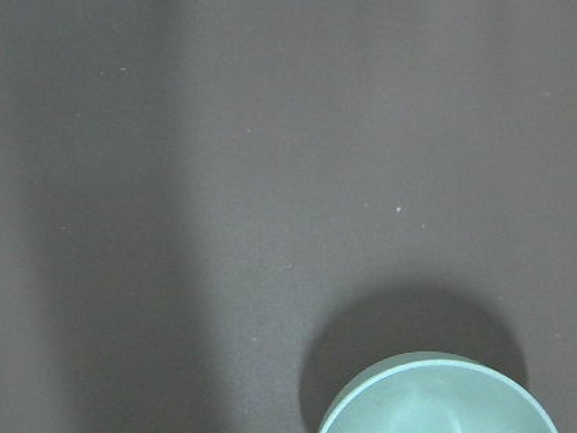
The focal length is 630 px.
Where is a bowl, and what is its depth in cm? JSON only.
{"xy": [423, 405], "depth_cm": 36.8}
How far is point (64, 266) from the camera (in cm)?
37.3
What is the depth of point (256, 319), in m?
0.375
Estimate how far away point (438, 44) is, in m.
0.369
